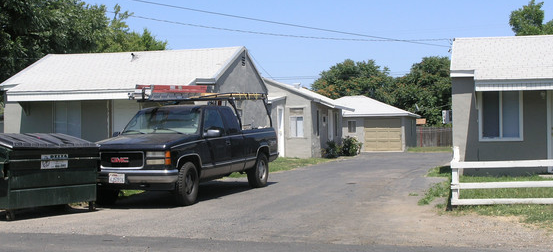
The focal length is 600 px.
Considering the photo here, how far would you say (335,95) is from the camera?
5684cm

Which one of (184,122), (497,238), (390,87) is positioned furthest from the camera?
(390,87)

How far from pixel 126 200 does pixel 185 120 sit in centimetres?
216

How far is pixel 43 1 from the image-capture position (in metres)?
26.5

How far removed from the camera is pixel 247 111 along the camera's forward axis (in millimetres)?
23012

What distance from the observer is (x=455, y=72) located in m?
15.5

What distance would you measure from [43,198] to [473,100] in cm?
1091

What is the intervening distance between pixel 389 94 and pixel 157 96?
136ft

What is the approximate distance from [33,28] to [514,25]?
34.1 metres

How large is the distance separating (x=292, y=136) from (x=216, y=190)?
13.5m

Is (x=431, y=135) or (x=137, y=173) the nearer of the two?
(x=137, y=173)

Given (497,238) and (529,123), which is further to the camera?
(529,123)

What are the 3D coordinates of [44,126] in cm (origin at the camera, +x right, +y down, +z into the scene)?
(-823, 2, 2143)

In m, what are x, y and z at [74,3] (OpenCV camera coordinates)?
(-10.30, -6.24, 30.73)

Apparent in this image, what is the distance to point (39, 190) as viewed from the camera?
10.00 m

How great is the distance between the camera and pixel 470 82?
15.9 meters

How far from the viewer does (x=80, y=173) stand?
1057 centimetres

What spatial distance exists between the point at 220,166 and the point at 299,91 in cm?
1516

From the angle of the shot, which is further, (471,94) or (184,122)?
(471,94)

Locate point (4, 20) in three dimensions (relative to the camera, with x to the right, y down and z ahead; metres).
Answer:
(-11.61, -4.50, 25.75)

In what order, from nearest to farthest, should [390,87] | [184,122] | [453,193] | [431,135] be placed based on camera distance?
[453,193]
[184,122]
[431,135]
[390,87]

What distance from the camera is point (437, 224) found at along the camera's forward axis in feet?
29.8

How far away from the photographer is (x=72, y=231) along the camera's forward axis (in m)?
8.77
